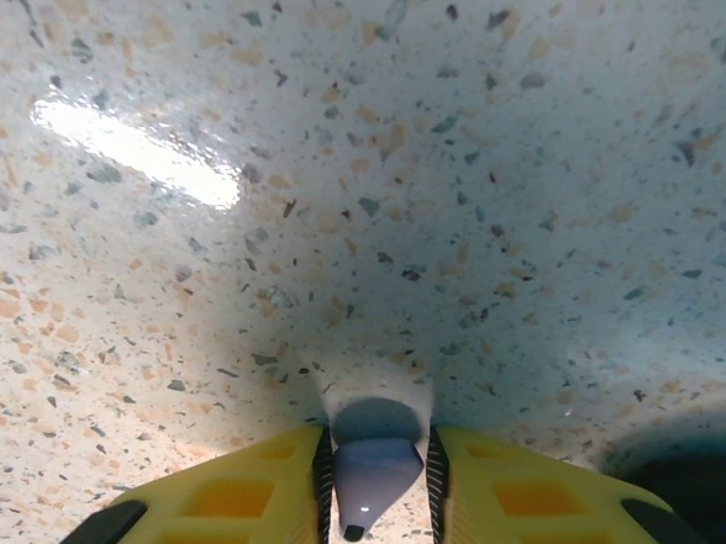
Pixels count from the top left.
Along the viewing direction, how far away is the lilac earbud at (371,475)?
3.4 inches

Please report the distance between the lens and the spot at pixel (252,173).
2.6 inches

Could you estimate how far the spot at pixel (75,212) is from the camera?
2.7 inches

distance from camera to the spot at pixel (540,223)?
2.6 inches

